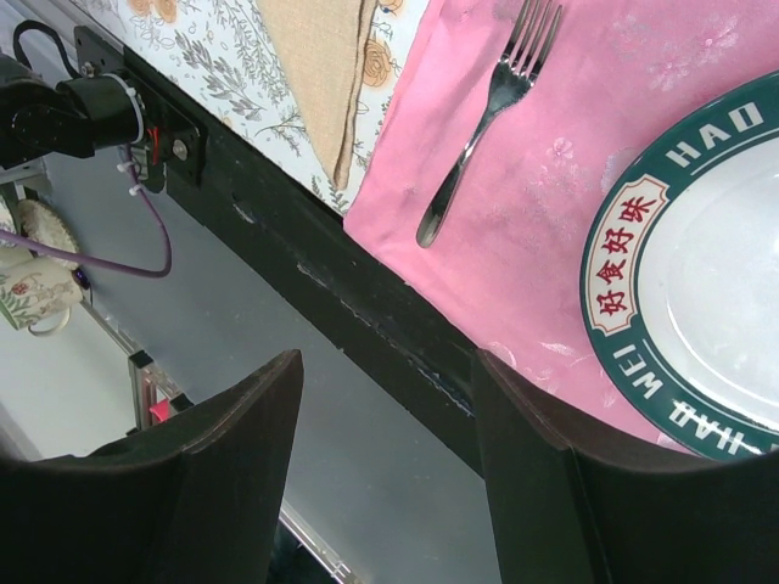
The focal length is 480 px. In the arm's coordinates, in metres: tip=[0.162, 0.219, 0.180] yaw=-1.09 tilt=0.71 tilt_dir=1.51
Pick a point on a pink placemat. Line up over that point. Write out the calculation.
Pink placemat: at (634, 63)
Going straight down, the gripper lands at: (565, 212)
Gap right in the image ~ 0.019 m
Gap up in the image ~ 0.075 m
Image right, in the arm's axes = (cos(yaw), sin(yaw)) = (cos(-1.09), sin(-1.09)) = (0.462, -0.887)
Image up, in the arm's axes = (-sin(yaw), cos(yaw)) = (0.887, 0.462)
Move = gap right * image right + gap up * image up = 0.019 * (0.462, -0.887) + 0.075 * (0.887, 0.462) = (0.075, 0.018) m
New position = tip + move = (0.162, 0.219) + (0.075, 0.018) = (0.237, 0.237) m
Length of the move = sqrt(0.075**2 + 0.018**2) = 0.077 m
Lined up before the move (within 0.02 m)? 0.077 >= 0.02, so no
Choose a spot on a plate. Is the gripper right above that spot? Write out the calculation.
Plate: at (679, 280)
Going straight down, the gripper lands at: (565, 212)
Gap right in the image ~ 0.062 m
Gap up in the image ~ -0.021 m
Image right, in the arm's axes = (cos(yaw), sin(yaw)) = (cos(-1.09), sin(-1.09)) = (0.462, -0.887)
Image up, in the arm's axes = (-sin(yaw), cos(yaw)) = (0.887, 0.462)
Move = gap right * image right + gap up * image up = 0.062 * (0.462, -0.887) + (-0.021) * (0.887, 0.462) = (0.010, -0.065) m
New position = tip + move = (0.162, 0.219) + (0.010, -0.065) = (0.172, 0.154) m
Length of the move = sqrt(0.010**2 + (-0.065)**2) = 0.066 m
Lined up (within 0.02 m)? 0.066 >= 0.02, so no
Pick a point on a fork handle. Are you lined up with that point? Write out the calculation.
Fork handle: at (436, 212)
Going straight down, the gripper lands at: (565, 212)
Gap right in the image ~ -0.081 m
Gap up in the image ~ -0.017 m
Image right, in the arm's axes = (cos(yaw), sin(yaw)) = (cos(-1.09), sin(-1.09)) = (0.462, -0.887)
Image up, in the arm's axes = (-sin(yaw), cos(yaw)) = (0.887, 0.462)
Move = gap right * image right + gap up * image up = -0.081 * (0.462, -0.887) + (-0.017) * (0.887, 0.462) = (-0.053, 0.064) m
New position = tip + move = (0.162, 0.219) + (-0.053, 0.064) = (0.109, 0.283) m
Length of the move = sqrt((-0.053)**2 + 0.064**2) = 0.083 m
Lined up (within 0.02 m)? 0.083 >= 0.02, so no
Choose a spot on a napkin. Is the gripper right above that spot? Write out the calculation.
Napkin: at (318, 35)
Going straight down, the gripper lands at: (565, 212)
Gap right in the image ~ -0.174 m
Gap up in the image ~ 0.083 m
Image right, in the arm's axes = (cos(yaw), sin(yaw)) = (cos(-1.09), sin(-1.09)) = (0.462, -0.887)
Image up, in the arm's axes = (-sin(yaw), cos(yaw)) = (0.887, 0.462)
Move = gap right * image right + gap up * image up = -0.174 * (0.462, -0.887) + 0.083 * (0.887, 0.462) = (-0.007, 0.193) m
New position = tip + move = (0.162, 0.219) + (-0.007, 0.193) = (0.155, 0.412) m
Length of the move = sqrt((-0.007)**2 + 0.193**2) = 0.193 m
Lined up (within 0.02 m)? 0.193 >= 0.02, so no
